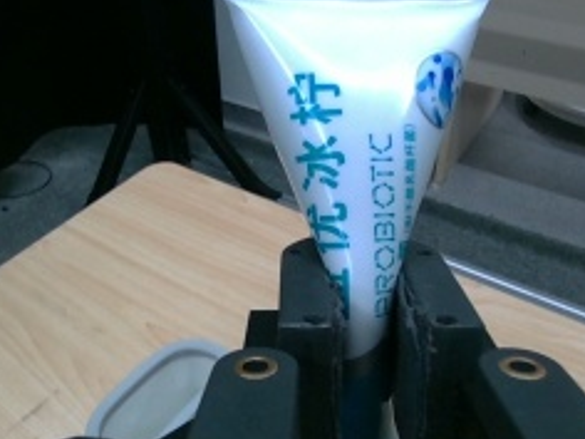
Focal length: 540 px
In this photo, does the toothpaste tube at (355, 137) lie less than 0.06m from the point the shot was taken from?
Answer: no
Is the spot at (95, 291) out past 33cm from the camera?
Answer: yes
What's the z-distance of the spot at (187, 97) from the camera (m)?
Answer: about 1.470m
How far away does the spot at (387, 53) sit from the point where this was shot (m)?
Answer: about 0.079m
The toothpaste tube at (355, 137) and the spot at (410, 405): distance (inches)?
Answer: about 1.6in
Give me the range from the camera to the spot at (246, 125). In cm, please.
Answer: about 181.7cm
